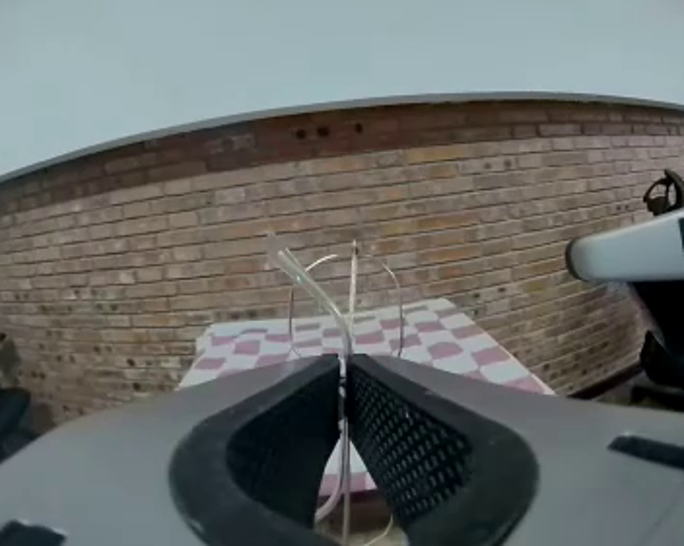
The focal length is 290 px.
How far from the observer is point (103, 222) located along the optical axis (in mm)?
911

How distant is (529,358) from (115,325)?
5.558 feet

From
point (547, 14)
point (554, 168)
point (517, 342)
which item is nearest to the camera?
point (547, 14)

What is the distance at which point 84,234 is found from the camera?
919 millimetres

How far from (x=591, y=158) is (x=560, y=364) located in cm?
91.6

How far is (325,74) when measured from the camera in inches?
27.49

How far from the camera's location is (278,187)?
914mm

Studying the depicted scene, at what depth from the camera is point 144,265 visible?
3.156 ft

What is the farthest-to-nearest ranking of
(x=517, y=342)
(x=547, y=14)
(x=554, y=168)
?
(x=517, y=342), (x=554, y=168), (x=547, y=14)

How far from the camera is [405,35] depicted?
0.671 m

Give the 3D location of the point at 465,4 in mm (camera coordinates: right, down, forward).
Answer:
(400, -821, 640)

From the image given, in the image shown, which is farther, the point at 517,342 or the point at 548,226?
the point at 517,342

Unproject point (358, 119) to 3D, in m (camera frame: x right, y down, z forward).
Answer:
(0.055, -0.496, 0.865)

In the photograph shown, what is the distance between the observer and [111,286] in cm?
97.9

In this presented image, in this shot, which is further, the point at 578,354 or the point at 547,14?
the point at 578,354

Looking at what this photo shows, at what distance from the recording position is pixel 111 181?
0.872 m

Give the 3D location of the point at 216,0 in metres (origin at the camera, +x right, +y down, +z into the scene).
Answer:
(-0.389, -0.800, 0.606)

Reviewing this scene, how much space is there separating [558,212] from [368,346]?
0.905 meters

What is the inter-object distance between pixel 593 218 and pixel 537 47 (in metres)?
0.741

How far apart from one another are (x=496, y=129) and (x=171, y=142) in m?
1.151

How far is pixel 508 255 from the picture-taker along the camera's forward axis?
3.350 feet

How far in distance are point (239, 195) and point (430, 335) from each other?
28.64 inches

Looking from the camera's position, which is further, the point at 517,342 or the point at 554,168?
the point at 517,342
